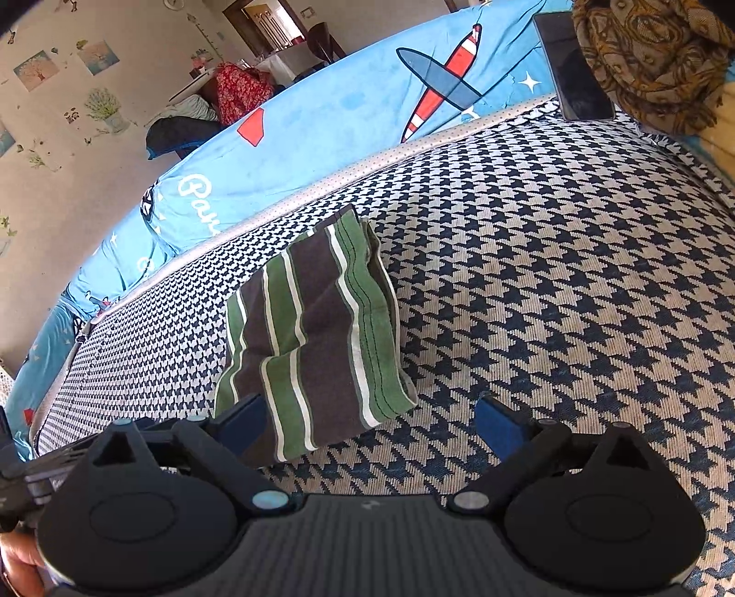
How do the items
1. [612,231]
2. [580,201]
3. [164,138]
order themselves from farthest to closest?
[164,138] → [580,201] → [612,231]

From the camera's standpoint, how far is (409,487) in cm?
17.9

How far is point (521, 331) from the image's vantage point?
20.2 centimetres

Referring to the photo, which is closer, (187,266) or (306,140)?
(306,140)

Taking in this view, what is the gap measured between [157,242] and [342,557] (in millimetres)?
809

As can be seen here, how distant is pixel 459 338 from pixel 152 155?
7.962 ft

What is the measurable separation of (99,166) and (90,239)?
0.524 metres

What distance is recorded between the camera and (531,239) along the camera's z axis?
0.790 feet

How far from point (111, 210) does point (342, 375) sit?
2.364m

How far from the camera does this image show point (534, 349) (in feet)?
0.623

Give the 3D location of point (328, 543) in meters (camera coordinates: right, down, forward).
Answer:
(-0.007, 0.036, 0.045)

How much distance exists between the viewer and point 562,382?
0.168 metres

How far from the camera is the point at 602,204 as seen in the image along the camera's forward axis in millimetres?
221

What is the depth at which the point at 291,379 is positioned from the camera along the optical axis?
0.742 ft

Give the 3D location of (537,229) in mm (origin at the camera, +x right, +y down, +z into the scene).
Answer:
(133, -71, 243)

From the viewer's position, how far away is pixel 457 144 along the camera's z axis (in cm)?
40.1

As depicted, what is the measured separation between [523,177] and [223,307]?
0.402 metres

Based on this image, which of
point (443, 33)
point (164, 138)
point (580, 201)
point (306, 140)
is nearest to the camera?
point (580, 201)

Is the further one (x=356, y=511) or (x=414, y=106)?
(x=414, y=106)

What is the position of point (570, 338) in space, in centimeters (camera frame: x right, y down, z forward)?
(12.0, 1.2, 18.0)

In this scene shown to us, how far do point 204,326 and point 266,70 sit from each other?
216.5cm

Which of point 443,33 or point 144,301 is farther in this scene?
point 144,301

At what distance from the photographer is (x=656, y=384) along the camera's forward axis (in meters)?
0.133
